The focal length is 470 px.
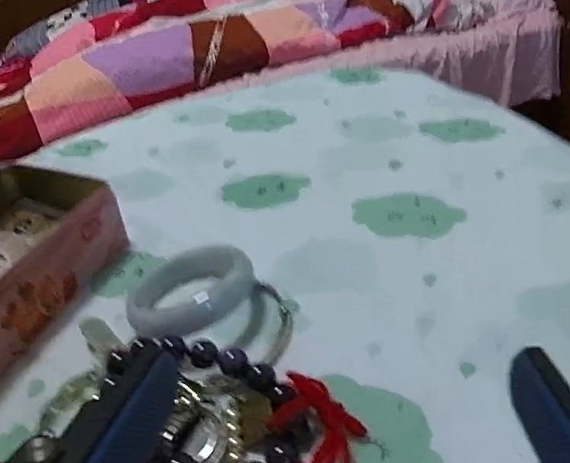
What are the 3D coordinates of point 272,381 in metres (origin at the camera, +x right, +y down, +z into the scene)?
(-0.006, 0.065, 0.195)

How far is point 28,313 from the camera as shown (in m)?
0.243

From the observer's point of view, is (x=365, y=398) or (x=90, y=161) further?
(x=90, y=161)

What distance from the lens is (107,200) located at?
0.291 m

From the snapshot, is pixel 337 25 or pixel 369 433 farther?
pixel 337 25

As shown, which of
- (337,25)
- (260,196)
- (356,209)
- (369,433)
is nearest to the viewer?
(369,433)

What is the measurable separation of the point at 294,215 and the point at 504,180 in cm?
14.5

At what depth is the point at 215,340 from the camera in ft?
0.763

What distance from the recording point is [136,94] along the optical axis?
3.112ft

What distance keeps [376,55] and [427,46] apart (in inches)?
6.49

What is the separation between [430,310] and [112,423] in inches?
6.85

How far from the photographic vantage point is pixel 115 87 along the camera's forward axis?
0.931 m

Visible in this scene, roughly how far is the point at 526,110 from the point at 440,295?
59.11 inches

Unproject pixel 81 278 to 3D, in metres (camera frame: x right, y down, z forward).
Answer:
(-0.131, 0.030, 0.280)

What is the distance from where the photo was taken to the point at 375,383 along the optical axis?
19.4cm

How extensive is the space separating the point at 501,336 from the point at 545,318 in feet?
0.082

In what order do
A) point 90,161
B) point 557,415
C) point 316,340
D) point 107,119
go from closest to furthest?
point 557,415 → point 316,340 → point 90,161 → point 107,119

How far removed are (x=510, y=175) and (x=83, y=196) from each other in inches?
12.11

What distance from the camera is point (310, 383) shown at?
0.613 feet

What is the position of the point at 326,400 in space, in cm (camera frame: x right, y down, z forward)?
(1.6, 6.8, 17.9)

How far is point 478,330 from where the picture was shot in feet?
0.668

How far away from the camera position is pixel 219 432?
0.591ft

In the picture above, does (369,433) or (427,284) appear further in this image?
(427,284)
